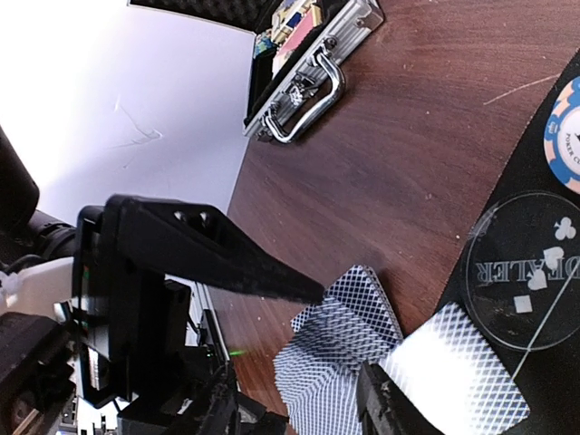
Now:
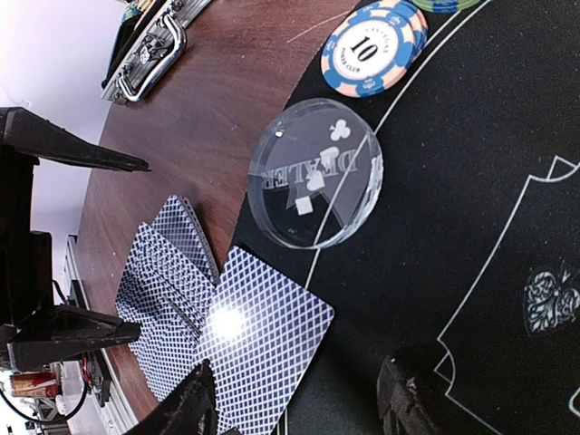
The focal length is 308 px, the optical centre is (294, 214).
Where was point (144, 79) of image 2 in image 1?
[296, 120]
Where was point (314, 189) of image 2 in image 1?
[535, 289]
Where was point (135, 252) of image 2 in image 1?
[312, 321]
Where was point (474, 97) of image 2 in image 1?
out of view
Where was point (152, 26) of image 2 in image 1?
[302, 65]
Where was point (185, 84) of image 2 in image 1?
[351, 133]
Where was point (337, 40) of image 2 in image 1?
[559, 122]
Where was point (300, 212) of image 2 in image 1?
[518, 310]
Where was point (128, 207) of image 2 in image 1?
[283, 254]
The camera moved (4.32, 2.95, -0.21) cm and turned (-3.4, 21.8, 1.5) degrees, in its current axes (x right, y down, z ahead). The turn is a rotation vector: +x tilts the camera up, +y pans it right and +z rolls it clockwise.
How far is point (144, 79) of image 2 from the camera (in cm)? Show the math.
Match in image 1: (296, 120)
Lens distortion: too large to triangulate
Estimated depth ~ 26.6 cm
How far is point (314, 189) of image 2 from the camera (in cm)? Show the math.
Match in image 1: (535, 289)
Lens distortion: too large to triangulate
Estimated depth ~ 11.8 cm
